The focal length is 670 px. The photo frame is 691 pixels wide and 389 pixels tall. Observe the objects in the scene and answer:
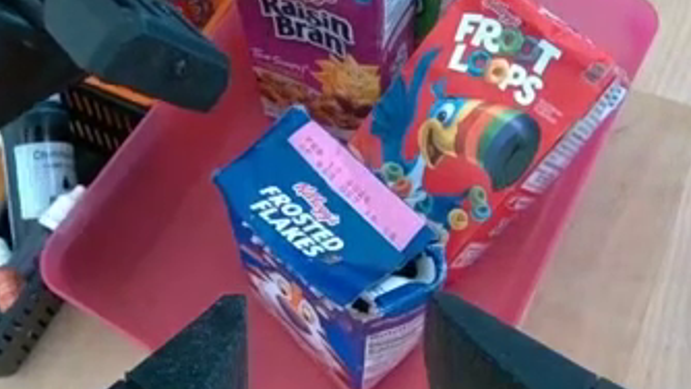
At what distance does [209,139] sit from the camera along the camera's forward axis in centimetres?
35.4

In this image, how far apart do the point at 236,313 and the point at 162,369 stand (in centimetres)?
2.1

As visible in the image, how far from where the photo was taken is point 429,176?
29.3 centimetres

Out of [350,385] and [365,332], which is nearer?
[365,332]

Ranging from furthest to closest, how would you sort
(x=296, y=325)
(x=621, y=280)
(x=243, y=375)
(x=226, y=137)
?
(x=226, y=137), (x=621, y=280), (x=296, y=325), (x=243, y=375)

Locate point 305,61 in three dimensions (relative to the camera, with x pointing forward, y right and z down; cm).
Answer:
(31.6, -2.0, -6.3)

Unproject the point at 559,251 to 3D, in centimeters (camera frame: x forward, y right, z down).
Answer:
(34.0, 10.3, 2.8)

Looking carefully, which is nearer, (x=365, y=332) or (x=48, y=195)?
(x=365, y=332)

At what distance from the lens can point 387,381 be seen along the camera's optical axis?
0.31 meters

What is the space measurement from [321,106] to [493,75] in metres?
0.09

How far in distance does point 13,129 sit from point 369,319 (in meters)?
0.21

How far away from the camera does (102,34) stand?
17.2 centimetres

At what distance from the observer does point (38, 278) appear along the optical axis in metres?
0.29

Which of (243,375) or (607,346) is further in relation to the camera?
(607,346)

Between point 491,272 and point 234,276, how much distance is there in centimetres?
12.5

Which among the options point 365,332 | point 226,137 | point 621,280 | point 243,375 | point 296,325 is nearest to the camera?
point 243,375

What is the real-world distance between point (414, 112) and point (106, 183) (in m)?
0.14

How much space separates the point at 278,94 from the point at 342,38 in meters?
0.07

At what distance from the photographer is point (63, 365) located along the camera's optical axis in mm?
319

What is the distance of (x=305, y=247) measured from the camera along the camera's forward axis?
0.701 ft

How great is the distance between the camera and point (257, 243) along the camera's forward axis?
240 mm

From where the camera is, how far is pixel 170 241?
344 millimetres

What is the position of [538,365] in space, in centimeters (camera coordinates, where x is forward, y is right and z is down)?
(8.0, 2.2, 2.0)
